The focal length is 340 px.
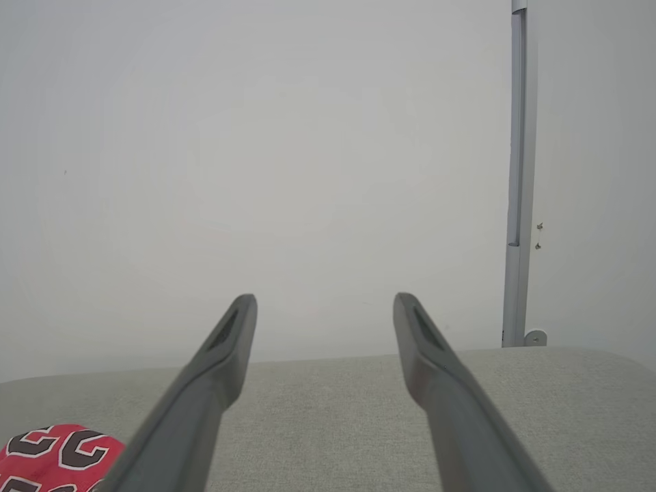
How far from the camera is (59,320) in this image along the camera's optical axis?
670 mm

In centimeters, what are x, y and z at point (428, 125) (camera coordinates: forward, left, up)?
(55.0, -16.1, 19.4)

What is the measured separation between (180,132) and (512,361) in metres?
0.619

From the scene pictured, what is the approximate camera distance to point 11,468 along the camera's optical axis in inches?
10.34

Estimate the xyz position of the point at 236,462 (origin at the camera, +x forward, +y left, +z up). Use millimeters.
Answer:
(343, 94, -223)

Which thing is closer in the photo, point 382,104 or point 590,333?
point 382,104

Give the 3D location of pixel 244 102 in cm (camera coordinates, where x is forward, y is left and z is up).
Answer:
(54.9, 13.7, 23.4)

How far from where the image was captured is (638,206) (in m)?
0.601

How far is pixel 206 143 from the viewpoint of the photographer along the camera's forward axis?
567 millimetres

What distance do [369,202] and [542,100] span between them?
0.323 metres

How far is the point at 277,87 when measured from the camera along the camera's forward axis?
54.1 centimetres

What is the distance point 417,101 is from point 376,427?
0.469 metres

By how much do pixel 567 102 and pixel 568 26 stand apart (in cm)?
11.6

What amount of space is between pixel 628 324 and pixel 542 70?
0.516 meters

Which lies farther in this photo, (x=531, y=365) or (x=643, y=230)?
(x=643, y=230)

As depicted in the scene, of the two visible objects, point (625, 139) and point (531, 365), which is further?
point (625, 139)

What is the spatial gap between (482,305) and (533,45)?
1.441ft

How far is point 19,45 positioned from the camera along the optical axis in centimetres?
53.1

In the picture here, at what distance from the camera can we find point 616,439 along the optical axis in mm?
323

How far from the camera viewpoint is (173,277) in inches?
25.11

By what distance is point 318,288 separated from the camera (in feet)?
2.080
